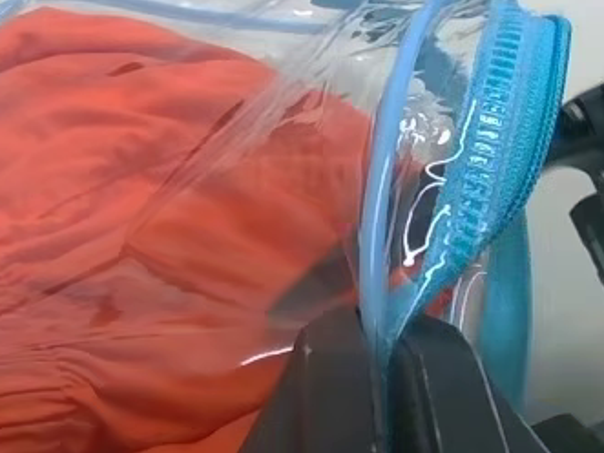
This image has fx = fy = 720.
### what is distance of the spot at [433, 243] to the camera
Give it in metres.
0.092

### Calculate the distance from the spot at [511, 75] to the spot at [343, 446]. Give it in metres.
0.067

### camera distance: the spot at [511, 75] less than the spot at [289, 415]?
no

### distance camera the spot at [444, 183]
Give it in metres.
0.097

